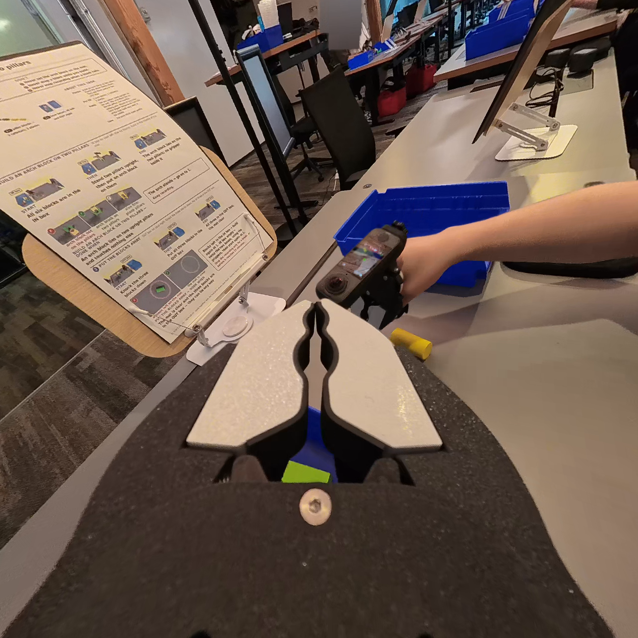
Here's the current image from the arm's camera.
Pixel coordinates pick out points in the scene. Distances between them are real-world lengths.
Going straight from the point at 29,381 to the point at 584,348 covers 3.36 m.
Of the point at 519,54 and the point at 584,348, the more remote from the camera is the point at 519,54.
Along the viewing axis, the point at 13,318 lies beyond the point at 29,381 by 1.21 m.
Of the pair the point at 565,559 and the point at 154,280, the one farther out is the point at 154,280.
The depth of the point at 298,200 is 1.20 m.
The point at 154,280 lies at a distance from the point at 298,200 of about 0.93 m.
